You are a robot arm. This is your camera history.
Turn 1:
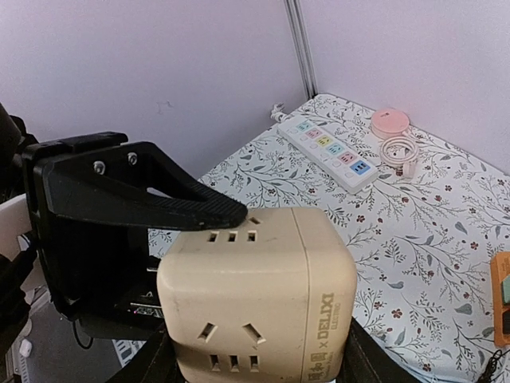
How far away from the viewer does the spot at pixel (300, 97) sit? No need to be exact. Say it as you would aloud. Eighty-seven centimetres
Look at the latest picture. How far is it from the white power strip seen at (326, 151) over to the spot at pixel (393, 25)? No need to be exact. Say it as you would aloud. Thirty-four centimetres
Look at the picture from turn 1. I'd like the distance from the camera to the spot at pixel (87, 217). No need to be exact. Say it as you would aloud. Nine centimetres
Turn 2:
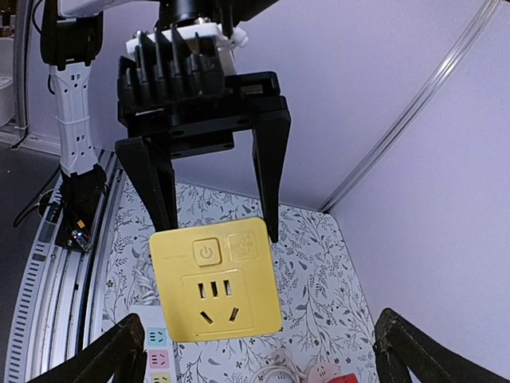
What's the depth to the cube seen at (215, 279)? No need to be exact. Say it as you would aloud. Twelve centimetres
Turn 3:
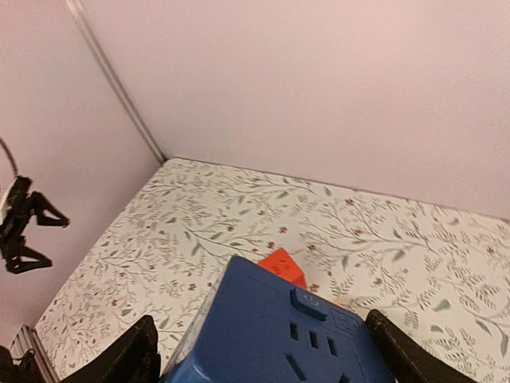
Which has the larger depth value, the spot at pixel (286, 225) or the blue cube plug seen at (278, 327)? The spot at pixel (286, 225)
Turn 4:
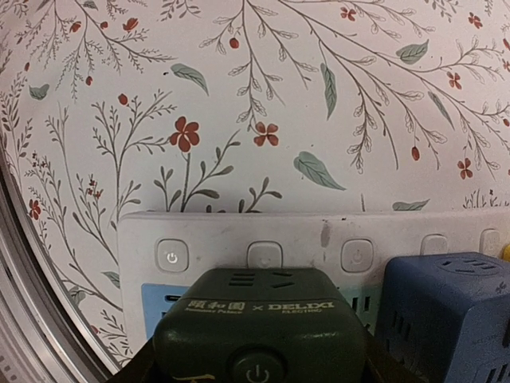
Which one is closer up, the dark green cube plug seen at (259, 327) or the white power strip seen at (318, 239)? The dark green cube plug
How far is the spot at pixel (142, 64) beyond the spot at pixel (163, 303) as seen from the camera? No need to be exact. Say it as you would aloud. Four centimetres
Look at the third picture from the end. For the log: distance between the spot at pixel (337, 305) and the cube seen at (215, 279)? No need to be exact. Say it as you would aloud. Sixty-six centimetres
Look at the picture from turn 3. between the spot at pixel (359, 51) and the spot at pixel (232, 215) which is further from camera The spot at pixel (232, 215)
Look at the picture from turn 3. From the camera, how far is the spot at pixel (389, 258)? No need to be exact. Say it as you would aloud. Forty-two centimetres
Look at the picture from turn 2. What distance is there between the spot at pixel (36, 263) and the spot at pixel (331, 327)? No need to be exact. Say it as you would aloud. Sixty-nine centimetres
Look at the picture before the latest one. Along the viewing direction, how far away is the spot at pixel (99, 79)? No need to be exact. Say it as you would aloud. Sixty-six centimetres
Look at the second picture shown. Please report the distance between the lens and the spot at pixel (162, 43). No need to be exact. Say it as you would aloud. Eight centimetres
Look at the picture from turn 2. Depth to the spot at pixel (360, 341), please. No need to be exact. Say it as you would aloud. Sixty-two centimetres
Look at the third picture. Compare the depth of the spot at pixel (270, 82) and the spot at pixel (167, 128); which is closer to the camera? The spot at pixel (270, 82)
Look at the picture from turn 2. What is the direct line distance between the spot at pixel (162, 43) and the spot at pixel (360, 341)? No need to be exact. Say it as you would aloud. Seventy-eight centimetres
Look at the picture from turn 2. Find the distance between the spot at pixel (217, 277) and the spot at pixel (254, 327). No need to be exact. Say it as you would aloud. Three centimetres
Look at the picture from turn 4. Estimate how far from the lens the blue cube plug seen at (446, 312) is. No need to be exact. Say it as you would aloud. Six centimetres
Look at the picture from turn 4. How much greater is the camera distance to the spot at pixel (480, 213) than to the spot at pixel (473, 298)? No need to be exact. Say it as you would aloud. Five centimetres
